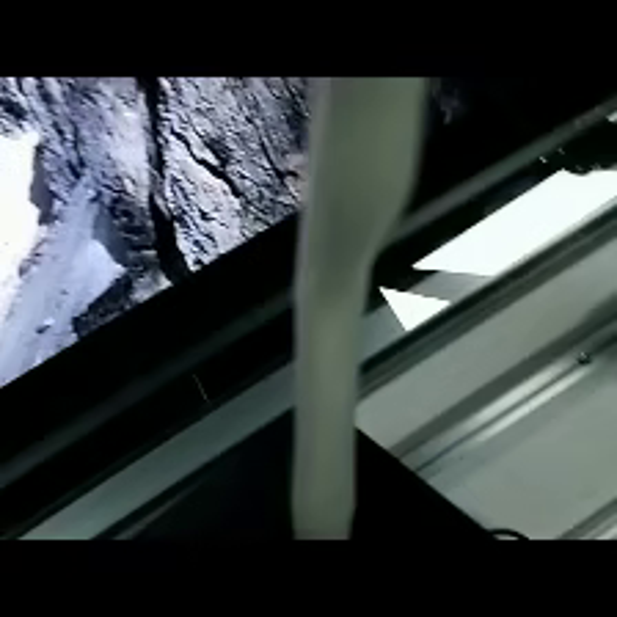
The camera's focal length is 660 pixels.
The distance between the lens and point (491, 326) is 44.4 centimeters.
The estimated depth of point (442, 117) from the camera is 42.4 centimeters.
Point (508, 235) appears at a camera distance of 43.9 centimeters.
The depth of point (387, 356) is 43.3 centimeters.
